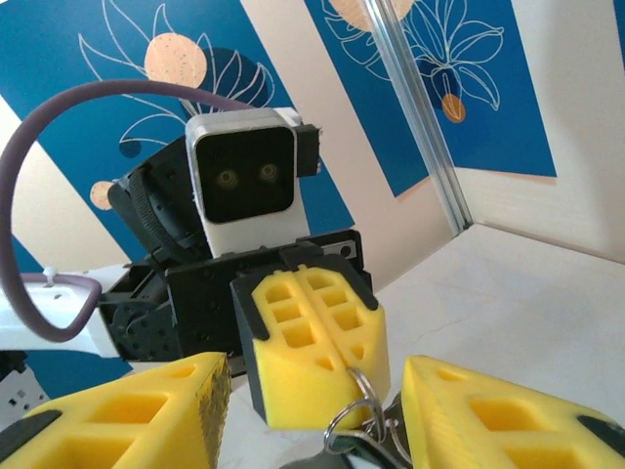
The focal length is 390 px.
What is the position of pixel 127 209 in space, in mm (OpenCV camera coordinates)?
(-117, -16, 244)

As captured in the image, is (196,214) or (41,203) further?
(41,203)

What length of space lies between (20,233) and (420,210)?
0.774 meters

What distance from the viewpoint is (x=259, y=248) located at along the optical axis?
181 mm

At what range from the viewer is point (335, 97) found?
75.4 cm

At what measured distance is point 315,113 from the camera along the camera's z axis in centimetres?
74.8

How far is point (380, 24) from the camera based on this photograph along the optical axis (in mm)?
730

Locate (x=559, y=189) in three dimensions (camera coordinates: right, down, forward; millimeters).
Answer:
(402, -74, 616)

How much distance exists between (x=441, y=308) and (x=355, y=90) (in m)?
0.449

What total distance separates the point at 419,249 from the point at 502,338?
1.183 ft

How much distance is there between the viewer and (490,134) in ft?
2.243

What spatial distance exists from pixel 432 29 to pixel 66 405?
758 mm

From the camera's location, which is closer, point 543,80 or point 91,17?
point 543,80

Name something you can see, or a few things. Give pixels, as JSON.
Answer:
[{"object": "small ring", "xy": [364, 402]}]

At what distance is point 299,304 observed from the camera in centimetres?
14.4

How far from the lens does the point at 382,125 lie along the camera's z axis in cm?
79.9

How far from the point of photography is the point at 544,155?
23.81 inches
